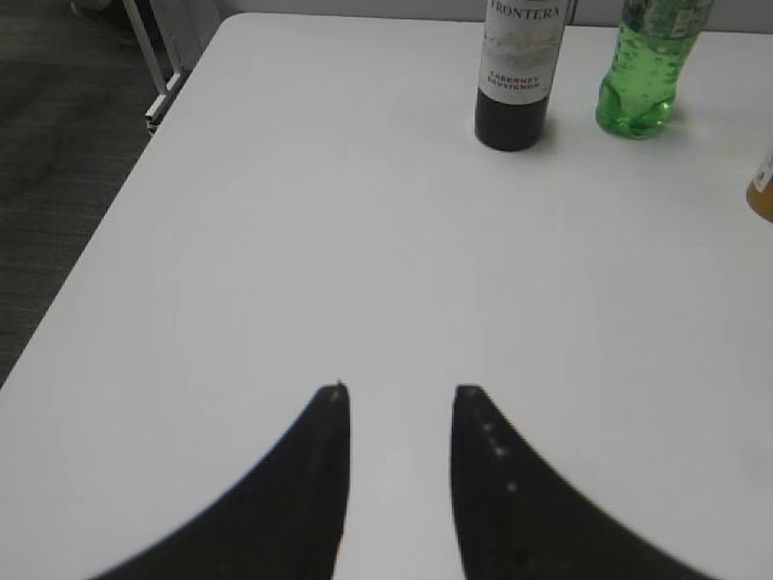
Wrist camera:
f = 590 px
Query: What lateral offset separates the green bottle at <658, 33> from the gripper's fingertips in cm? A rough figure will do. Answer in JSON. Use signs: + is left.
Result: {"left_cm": -20}
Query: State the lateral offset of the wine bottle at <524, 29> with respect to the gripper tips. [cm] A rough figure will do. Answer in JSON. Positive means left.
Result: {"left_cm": -9}
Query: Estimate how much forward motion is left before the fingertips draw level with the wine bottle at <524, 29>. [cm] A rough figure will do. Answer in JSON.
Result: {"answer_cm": 36}
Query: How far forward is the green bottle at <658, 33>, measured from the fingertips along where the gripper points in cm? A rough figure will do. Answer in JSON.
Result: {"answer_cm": 39}
